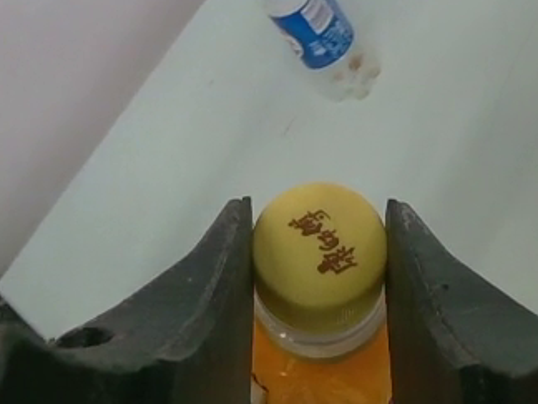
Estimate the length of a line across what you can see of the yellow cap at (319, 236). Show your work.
Real size ≈ 3.1 cm
Opposite edges: (319, 183), (319, 333)
Size in the image = 333 - 183 = 150 px
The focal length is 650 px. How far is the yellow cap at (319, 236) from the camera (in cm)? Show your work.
Distance = focal length * real size / size in the image = 650 * 3.1 / 150 = 13.4 cm
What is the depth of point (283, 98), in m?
0.694
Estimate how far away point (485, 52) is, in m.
0.610
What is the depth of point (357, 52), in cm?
63.9
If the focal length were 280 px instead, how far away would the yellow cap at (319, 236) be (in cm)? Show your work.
Distance = focal length * real size / size in the image = 280 * 3.1 / 150 = 5.8 cm
